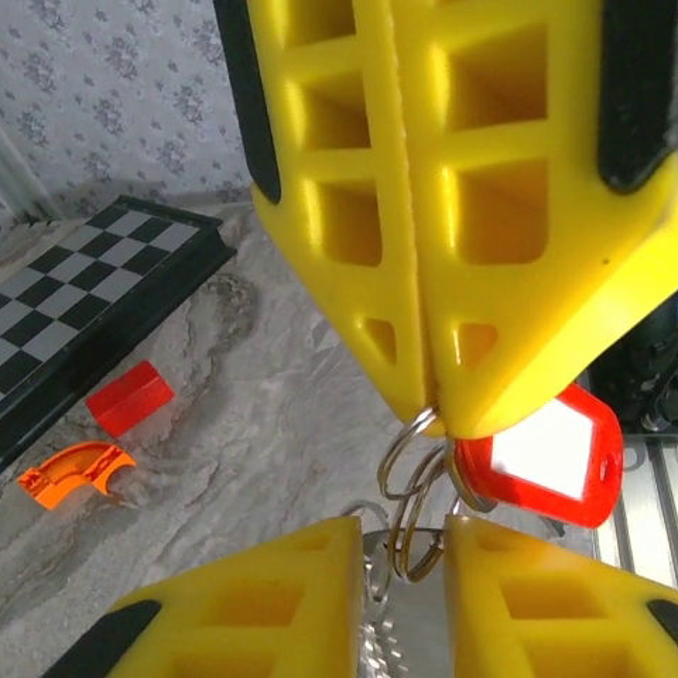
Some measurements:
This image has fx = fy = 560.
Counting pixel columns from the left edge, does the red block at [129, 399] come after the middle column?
No.

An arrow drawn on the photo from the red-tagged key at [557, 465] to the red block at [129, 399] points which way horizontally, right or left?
Left.

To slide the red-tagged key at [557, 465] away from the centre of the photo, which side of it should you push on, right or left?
Left.

